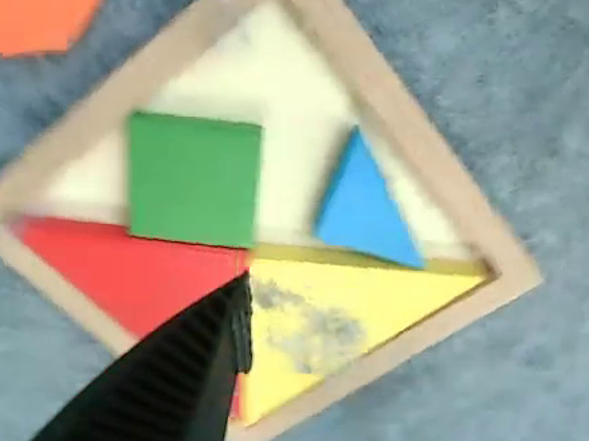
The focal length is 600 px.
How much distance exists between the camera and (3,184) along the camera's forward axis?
166 mm

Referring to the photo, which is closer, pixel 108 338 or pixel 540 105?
pixel 540 105

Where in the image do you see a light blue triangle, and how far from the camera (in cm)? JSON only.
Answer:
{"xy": [365, 207], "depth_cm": 16.8}

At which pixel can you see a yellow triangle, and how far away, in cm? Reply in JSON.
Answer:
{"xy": [369, 310], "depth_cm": 18.4}

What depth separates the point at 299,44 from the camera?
6.04 inches

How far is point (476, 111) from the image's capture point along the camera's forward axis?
0.165m

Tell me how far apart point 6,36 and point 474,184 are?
5.02 inches

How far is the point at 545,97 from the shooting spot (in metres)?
0.163

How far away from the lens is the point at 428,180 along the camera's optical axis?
16.6 centimetres

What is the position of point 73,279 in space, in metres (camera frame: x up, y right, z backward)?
(-0.018, -0.066, -0.180)

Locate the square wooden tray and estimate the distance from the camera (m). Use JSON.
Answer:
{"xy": [416, 149], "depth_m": 0.162}

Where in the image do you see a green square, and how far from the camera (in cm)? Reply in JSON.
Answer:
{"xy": [195, 180], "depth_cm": 16.4}

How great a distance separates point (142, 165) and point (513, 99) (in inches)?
3.98

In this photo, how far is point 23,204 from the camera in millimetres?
170

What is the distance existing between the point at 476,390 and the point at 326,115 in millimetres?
111

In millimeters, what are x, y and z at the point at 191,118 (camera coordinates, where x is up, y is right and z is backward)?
(27, -28, -161)

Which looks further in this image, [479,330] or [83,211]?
[479,330]

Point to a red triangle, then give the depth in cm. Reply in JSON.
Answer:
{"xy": [128, 275], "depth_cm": 17.9}

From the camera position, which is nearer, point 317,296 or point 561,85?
point 561,85

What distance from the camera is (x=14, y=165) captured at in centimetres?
16.4

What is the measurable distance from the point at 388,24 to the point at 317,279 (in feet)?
0.242

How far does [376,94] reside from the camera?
0.155m
